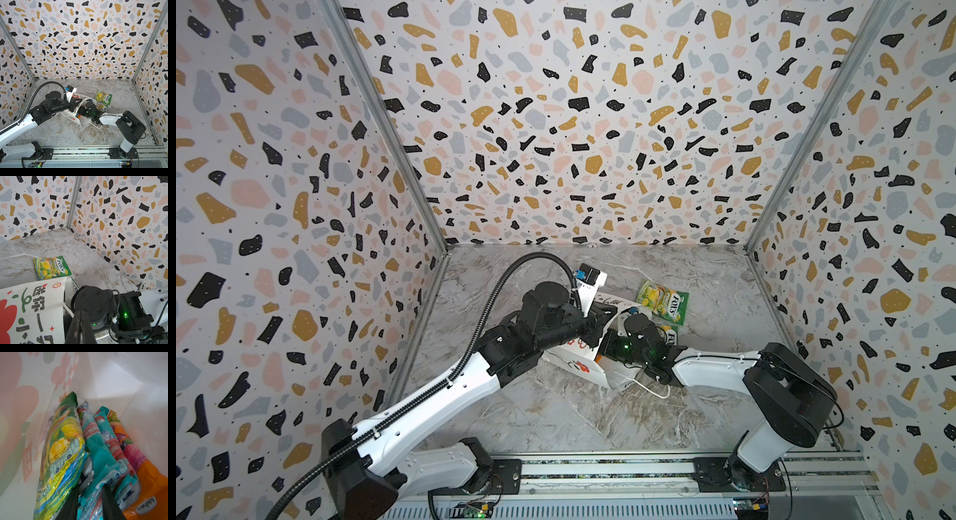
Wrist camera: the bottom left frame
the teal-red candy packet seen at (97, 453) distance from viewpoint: 9.4 centimeters
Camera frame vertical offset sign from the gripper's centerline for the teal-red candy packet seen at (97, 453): Up
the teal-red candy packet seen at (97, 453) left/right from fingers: 0.9 centimeters right
